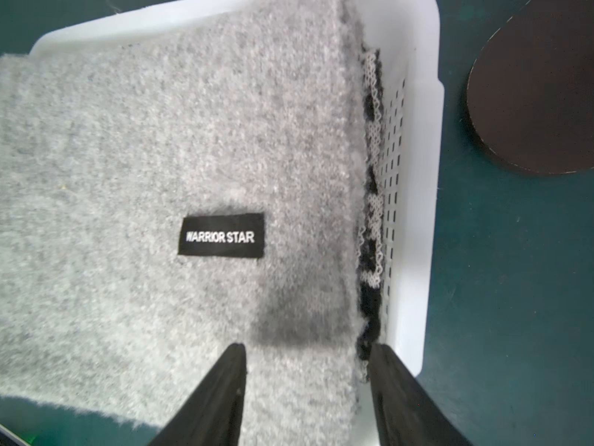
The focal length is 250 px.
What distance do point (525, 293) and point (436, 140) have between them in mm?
166

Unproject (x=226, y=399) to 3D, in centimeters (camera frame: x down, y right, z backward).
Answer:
(4.8, -2.1, -7.3)

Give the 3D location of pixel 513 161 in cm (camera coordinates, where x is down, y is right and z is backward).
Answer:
(-4.4, 16.6, -19.2)

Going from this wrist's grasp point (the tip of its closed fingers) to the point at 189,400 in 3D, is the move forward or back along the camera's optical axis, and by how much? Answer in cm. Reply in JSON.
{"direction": "back", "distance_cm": 2.9}

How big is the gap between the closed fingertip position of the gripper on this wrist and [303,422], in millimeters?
47

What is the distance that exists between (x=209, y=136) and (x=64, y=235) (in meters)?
0.103

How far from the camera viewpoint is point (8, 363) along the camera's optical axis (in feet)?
0.469

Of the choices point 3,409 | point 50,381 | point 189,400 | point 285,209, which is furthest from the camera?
point 3,409

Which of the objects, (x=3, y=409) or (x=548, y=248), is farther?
(x=3, y=409)

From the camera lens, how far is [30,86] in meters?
0.153

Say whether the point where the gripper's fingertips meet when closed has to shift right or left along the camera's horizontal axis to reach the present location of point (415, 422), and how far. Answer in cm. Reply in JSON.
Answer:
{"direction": "right", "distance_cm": 2.4}

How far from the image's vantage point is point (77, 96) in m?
0.146

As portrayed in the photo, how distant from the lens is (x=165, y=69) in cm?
12.9

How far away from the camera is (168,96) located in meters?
0.129

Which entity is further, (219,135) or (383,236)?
(383,236)

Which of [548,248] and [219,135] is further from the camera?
[548,248]

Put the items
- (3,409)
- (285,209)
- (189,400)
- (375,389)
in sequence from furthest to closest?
(3,409), (285,209), (375,389), (189,400)

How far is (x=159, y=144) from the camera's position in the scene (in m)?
0.131

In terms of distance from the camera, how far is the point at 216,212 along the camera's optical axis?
0.396ft

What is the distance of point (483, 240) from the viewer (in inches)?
8.39

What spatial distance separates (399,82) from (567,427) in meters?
0.275

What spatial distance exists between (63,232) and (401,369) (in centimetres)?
18.2

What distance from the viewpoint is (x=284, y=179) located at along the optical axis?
0.375 ft

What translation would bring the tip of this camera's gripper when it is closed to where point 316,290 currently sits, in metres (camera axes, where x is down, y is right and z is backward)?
(-0.021, 0.005, -0.022)

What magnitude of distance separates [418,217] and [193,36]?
143mm

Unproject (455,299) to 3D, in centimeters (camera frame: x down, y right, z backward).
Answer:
(6.2, 13.9, -22.0)

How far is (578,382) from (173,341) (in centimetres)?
29.5
